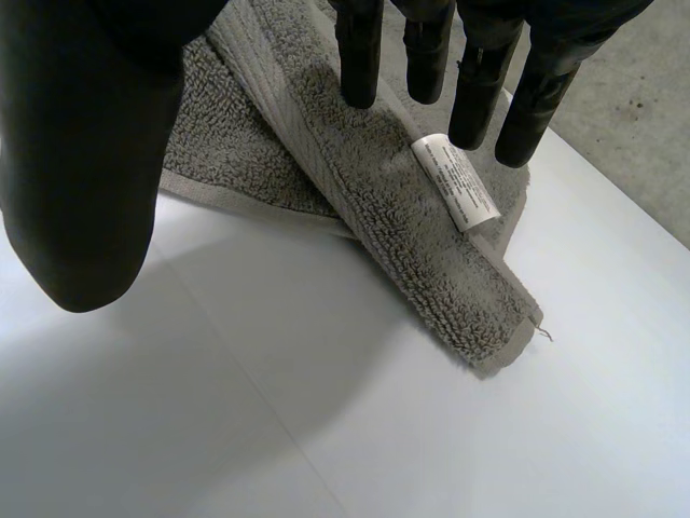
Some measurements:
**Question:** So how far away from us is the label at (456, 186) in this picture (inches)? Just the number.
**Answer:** 7.5

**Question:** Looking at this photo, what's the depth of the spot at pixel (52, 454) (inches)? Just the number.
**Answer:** 3.7

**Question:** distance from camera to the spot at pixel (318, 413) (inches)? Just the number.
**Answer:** 5.0

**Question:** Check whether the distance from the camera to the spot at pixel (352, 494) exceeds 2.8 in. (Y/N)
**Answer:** Y

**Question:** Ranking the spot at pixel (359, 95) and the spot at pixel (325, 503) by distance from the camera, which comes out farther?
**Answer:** spot at pixel (359, 95)

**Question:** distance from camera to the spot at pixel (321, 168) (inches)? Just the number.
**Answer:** 6.6

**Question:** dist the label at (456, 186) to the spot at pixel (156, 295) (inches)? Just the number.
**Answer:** 5.1

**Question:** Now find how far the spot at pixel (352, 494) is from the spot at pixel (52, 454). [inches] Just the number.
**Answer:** 2.9

